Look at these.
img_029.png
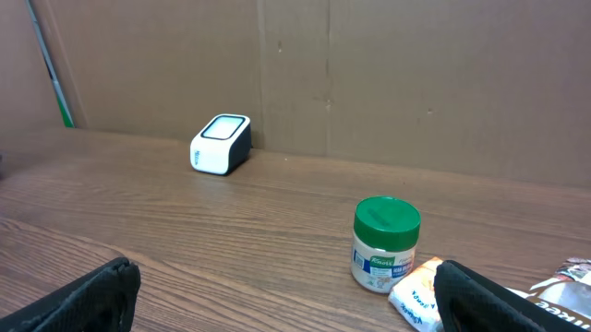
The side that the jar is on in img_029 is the right.
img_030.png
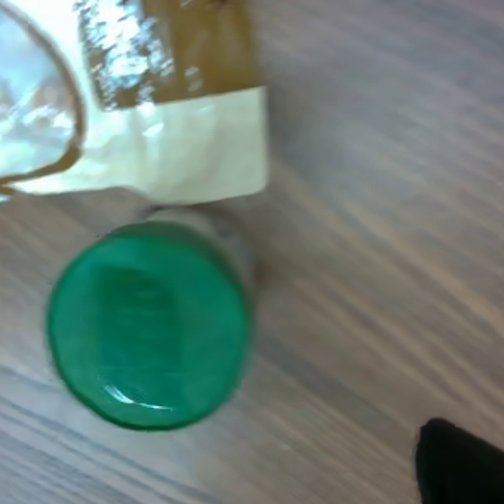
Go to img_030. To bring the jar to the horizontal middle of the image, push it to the right.
